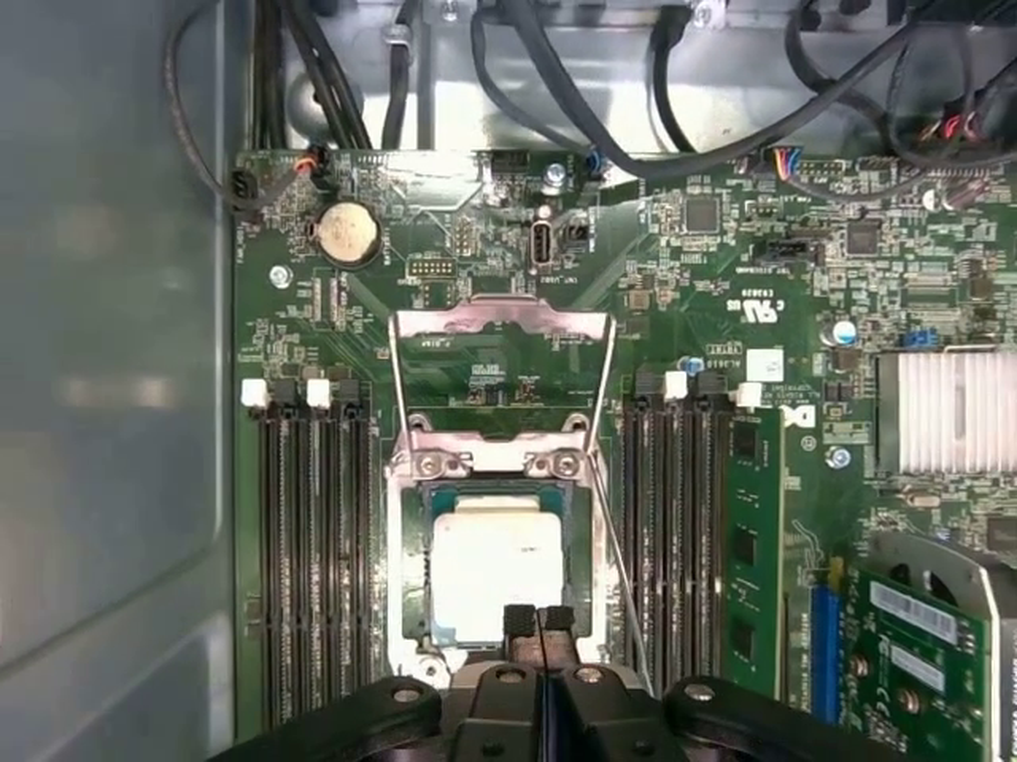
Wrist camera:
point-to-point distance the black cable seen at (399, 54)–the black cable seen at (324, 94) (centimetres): 3.2
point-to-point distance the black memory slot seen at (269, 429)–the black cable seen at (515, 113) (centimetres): 14.4
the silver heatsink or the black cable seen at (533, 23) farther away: silver heatsink
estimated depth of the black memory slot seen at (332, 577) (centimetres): 21.6
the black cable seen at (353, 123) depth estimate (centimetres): 22.7
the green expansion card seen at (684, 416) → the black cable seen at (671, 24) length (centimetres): 14.3
